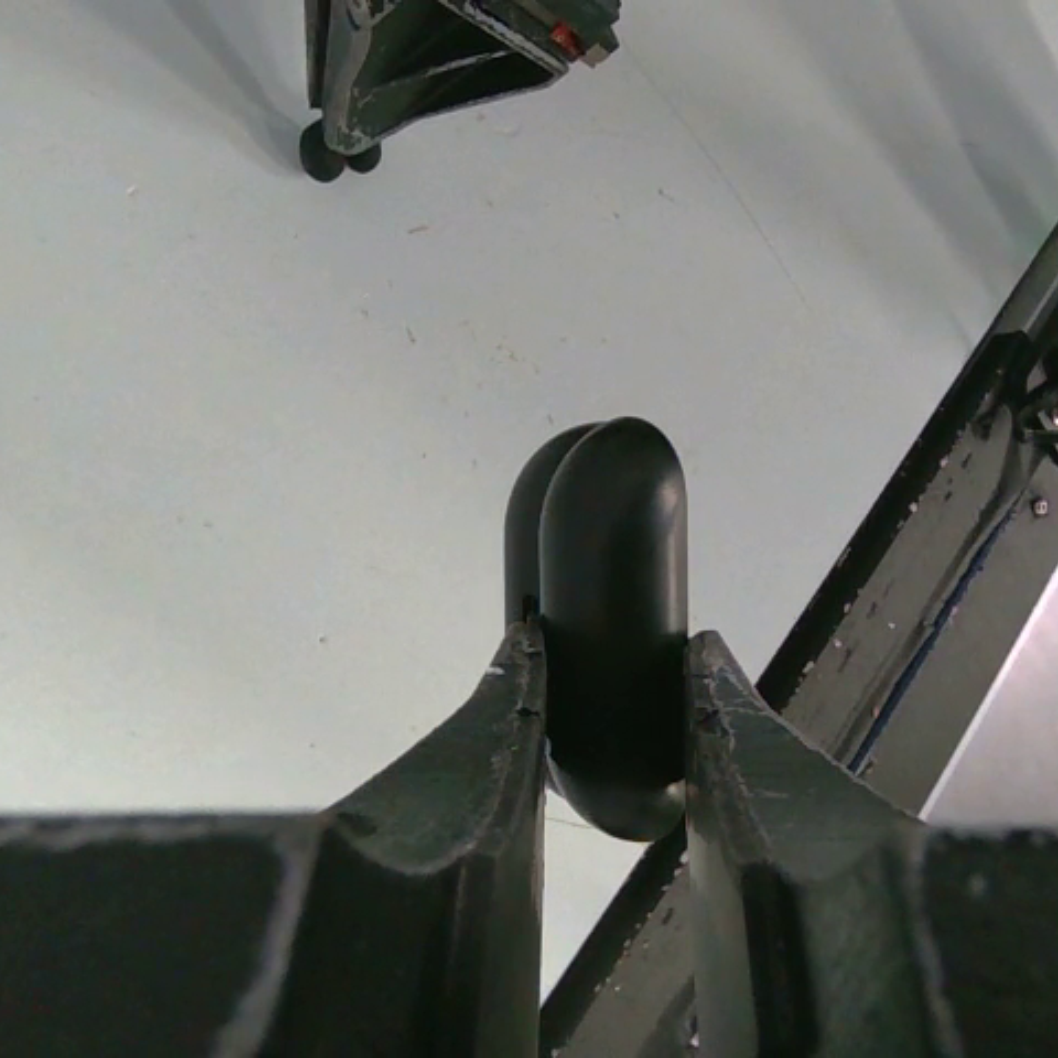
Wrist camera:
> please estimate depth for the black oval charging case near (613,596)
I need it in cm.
About 13.6 centimetres.
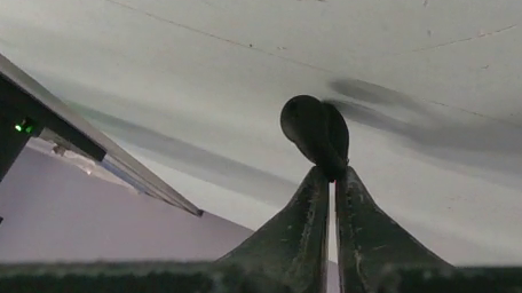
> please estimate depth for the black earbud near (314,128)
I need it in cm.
About 13.3 centimetres.
